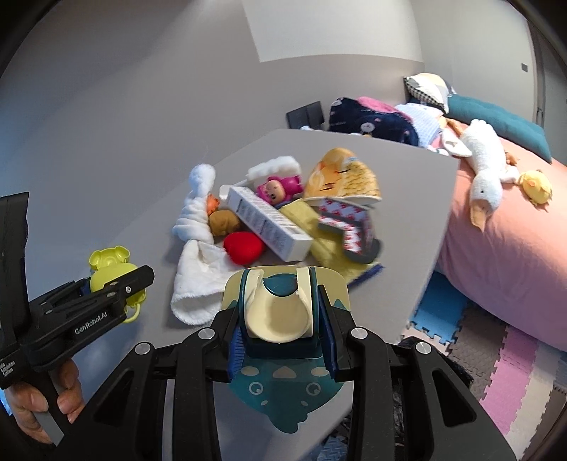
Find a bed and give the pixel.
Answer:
(496,255)

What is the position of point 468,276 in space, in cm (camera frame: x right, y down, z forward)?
(76.3, 15.8, 64.8)

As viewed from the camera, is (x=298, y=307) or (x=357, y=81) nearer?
(x=298, y=307)

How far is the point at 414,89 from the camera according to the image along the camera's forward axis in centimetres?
118.5

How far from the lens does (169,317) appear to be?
0.21m

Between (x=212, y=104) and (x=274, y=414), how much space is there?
560 millimetres

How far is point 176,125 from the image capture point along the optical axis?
39.2 cm

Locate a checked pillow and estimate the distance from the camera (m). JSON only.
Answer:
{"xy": [427, 87], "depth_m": 1.120}

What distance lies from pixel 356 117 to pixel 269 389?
28.25 inches

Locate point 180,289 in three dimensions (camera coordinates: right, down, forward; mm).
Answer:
(-96, 48, 183)

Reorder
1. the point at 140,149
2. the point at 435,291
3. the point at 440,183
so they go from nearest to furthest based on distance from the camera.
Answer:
the point at 440,183
the point at 140,149
the point at 435,291

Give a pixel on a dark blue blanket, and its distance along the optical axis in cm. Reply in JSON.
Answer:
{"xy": [369, 121], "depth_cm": 56.2}

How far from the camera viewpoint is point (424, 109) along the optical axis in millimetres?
1101

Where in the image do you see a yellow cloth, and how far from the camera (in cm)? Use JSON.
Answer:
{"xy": [319, 231], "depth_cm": 22.8}

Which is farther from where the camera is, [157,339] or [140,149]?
[140,149]

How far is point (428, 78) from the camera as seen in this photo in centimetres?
115.2

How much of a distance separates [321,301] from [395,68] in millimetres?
1699

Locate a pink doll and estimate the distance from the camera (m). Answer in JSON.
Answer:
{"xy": [280, 188], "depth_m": 0.282}

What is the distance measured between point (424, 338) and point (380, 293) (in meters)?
0.85

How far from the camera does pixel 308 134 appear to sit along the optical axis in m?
0.51

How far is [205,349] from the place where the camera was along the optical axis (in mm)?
69

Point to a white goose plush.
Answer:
(486,156)

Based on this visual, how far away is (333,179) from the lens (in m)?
0.28
